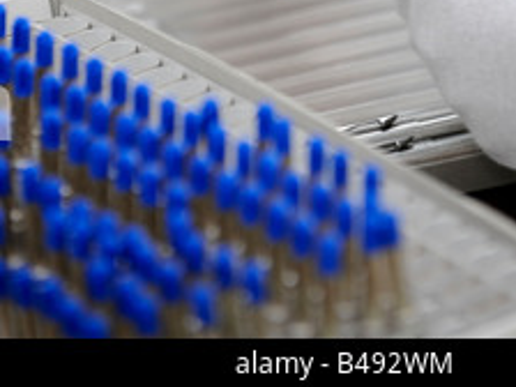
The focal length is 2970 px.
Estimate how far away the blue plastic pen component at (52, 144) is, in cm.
108.4
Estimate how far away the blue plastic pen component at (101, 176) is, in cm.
106.3
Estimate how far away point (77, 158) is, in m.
1.070
